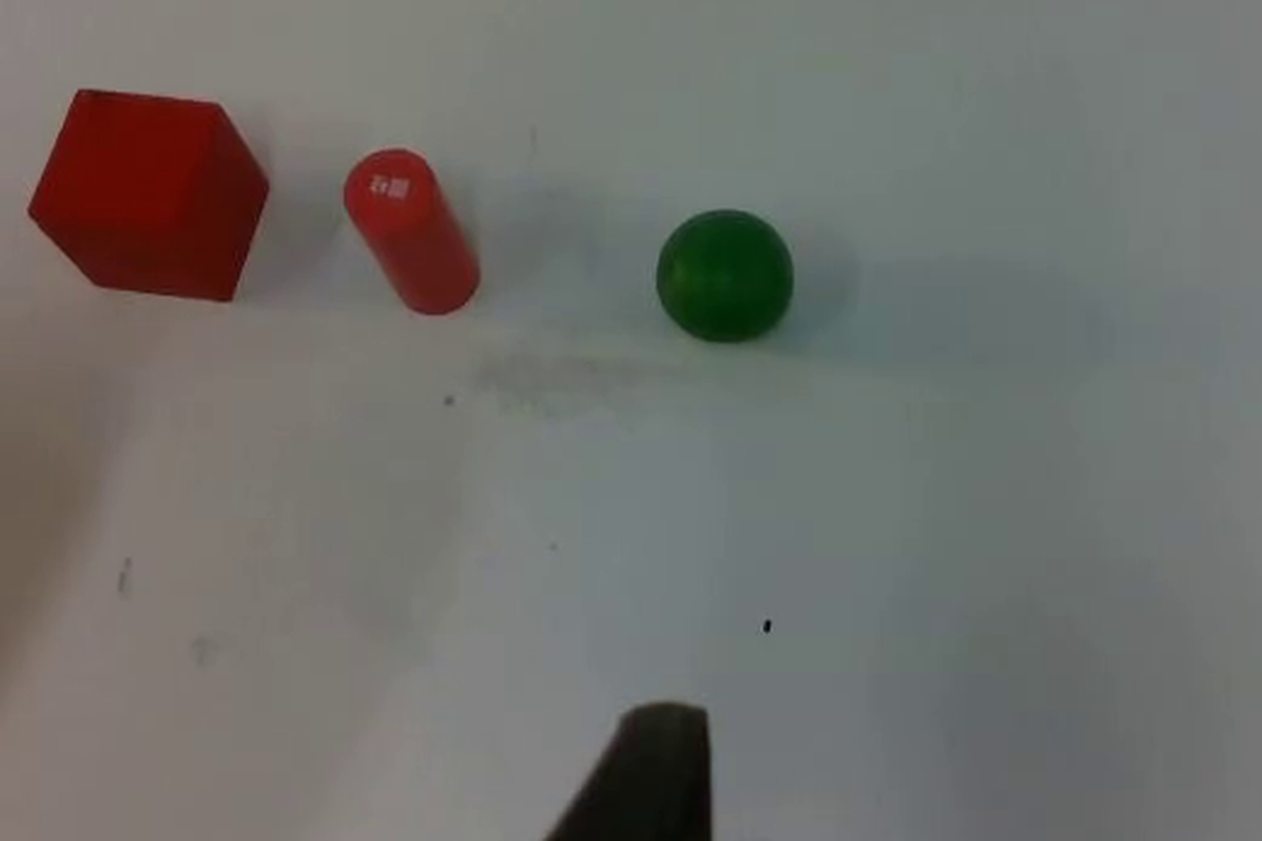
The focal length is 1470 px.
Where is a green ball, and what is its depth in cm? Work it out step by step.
Pixel: (723, 267)
Edge pixels: (657, 276), (793, 276)
Apparent span = 793 − 657 = 136 px
Actual span ≈ 4.3 cm
Depth = focal length × actual span ÷ apparent span = 1470 × 4.3 ÷ 136 = 46.5 cm
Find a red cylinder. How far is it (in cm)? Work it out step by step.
Pixel: (396, 204)
Edge pixels: (374, 256), (448, 211)
Apparent span = √((448 − 374)² + (256 − 211)²) = 87 px
Actual span ≈ 2.7 cm
Depth = focal length × actual span ÷ apparent span = 1470 × 2.7 ÷ 87 = 45.6 cm
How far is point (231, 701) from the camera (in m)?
0.450
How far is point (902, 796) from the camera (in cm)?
42.9
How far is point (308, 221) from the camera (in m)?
0.520
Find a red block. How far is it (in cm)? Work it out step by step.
Pixel: (153, 192)
Edge pixels: (138, 289), (160, 98)
Apparent span = √((160 − 138)² + (289 − 98)²) = 192 px
Actual span ≈ 6.5 cm
Depth = focal length × actual span ÷ apparent span = 1470 × 6.5 ÷ 192 = 49.8 cm
